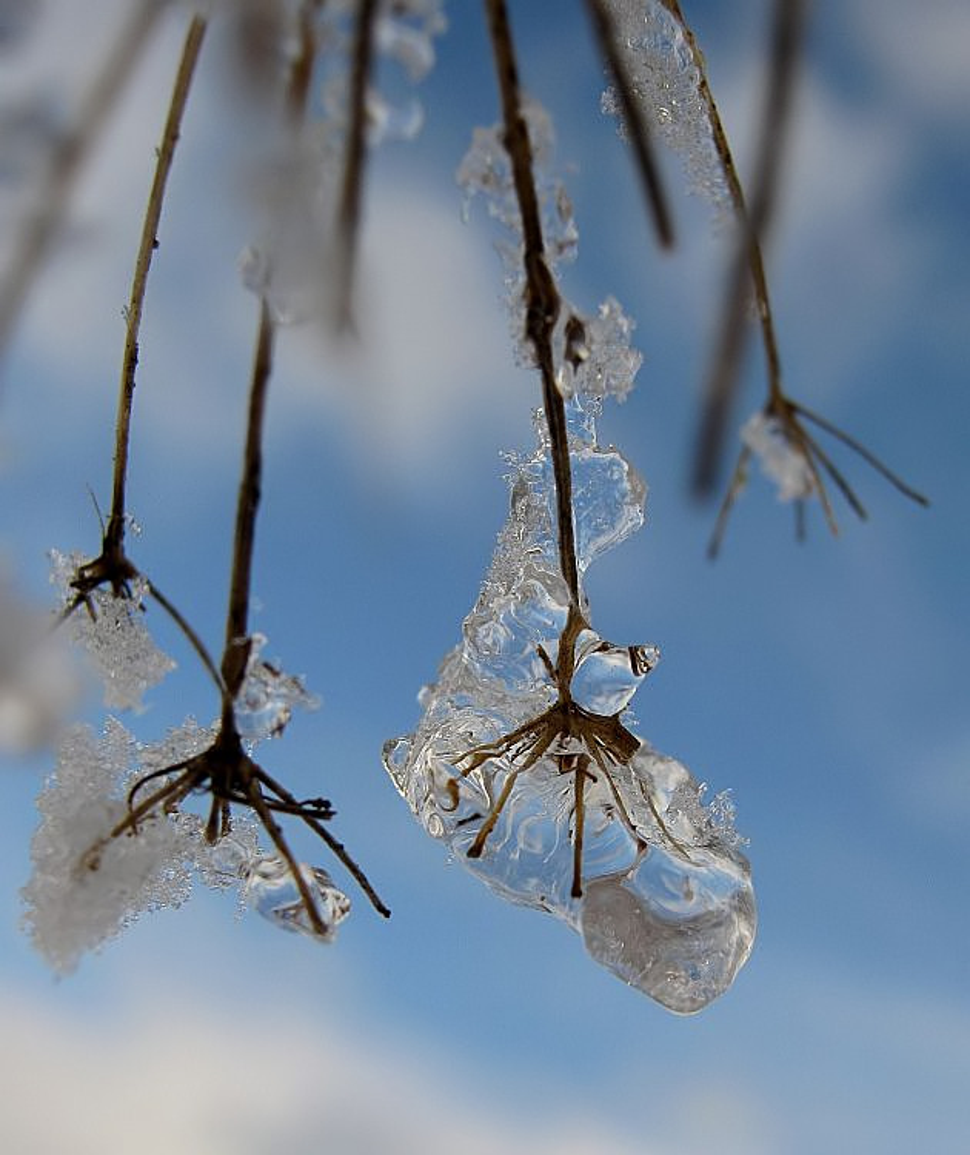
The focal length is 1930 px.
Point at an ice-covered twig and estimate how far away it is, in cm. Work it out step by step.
Pixel: (117, 521)
Edge pixels: (122, 595), (196, 17)
Apparent size = √((196 − 122)² + (595 − 17)²) = 583 px
Real size ≈ 3.0 cm
Depth = focal length × real size ÷ apparent size = 1930 × 3.0 ÷ 583 = 9.9 cm
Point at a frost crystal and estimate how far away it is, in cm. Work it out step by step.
Pixel: (578, 755)
Edge pixels: (513, 459), (670, 1009)
Apparent size = √((670 − 513)² + (1009 − 459)²) = 572 px
Real size ≈ 3.1 cm
Depth = focal length × real size ÷ apparent size = 1930 × 3.1 ÷ 572 = 10.5 cm
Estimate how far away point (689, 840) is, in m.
0.108
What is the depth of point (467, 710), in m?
0.108
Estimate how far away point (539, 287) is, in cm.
9.0
